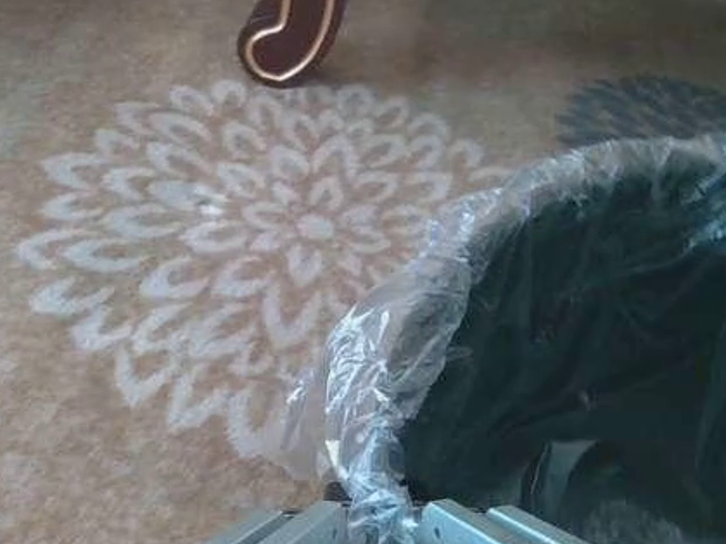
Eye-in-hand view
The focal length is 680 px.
What's the depth of the curved table leg located at column 292, row 2 in this frame? (Unit: m) Approximately 0.66 meters.
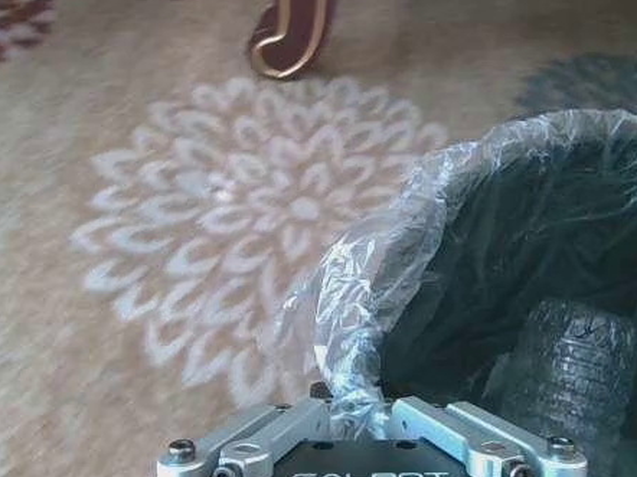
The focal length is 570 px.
What's the depth of point column 124, row 313 in this frame? (Unit: m) Approximately 0.51 meters.
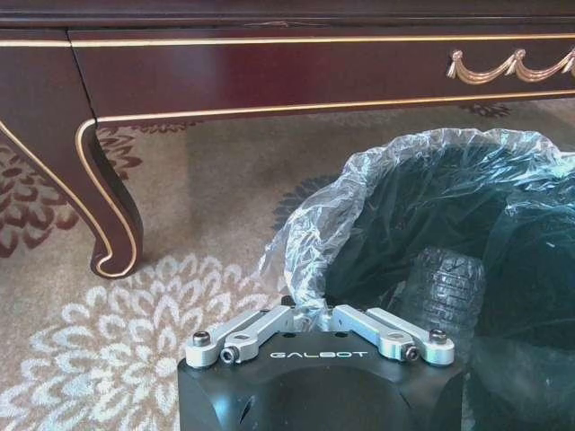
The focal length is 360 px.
What's the depth of point column 165, row 135 in this frame? (Unit: m) Approximately 1.03 meters.
